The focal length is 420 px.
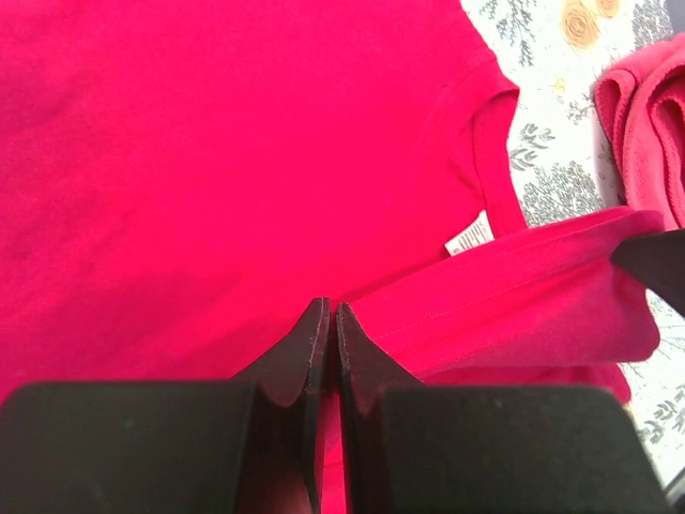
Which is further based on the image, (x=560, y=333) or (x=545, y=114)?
(x=545, y=114)

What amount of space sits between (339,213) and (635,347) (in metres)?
0.17

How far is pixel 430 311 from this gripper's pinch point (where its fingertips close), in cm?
5.4

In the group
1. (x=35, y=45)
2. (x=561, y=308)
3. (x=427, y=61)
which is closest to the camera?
(x=35, y=45)

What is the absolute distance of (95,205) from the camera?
16.7 cm

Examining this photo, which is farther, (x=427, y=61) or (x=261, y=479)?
(x=427, y=61)

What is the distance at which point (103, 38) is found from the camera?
16.9cm

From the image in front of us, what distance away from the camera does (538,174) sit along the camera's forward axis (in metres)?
0.27

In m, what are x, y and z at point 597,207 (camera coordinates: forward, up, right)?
(0.293, 0.038, 0.186)

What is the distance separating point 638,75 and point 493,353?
0.758ft

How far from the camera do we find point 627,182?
27.8cm

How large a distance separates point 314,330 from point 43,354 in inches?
4.61

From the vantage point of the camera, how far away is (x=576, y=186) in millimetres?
285

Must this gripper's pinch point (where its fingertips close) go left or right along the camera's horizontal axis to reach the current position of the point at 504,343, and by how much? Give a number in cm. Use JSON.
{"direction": "right", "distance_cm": 7.9}

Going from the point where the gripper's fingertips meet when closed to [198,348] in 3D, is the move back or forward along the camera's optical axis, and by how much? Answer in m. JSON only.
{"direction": "forward", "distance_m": 0.032}

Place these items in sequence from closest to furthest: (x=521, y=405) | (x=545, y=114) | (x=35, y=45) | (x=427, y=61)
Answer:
1. (x=521, y=405)
2. (x=35, y=45)
3. (x=427, y=61)
4. (x=545, y=114)

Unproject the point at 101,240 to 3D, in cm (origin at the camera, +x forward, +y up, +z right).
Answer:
(16.8, 0.8, -9.4)

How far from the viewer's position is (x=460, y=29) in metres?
0.24

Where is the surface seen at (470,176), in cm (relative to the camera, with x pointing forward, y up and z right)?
(24.4, 4.9, 7.9)

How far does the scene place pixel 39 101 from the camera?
16.0cm

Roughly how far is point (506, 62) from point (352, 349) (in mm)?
244

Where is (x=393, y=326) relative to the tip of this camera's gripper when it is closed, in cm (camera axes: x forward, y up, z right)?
(2.9, -1.0, 2.7)

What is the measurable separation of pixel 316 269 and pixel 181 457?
0.569 feet

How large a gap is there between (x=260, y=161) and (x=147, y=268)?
69 millimetres

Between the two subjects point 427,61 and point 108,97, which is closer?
point 108,97

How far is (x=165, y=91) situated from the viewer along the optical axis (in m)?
0.18

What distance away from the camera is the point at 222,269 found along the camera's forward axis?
18.6cm
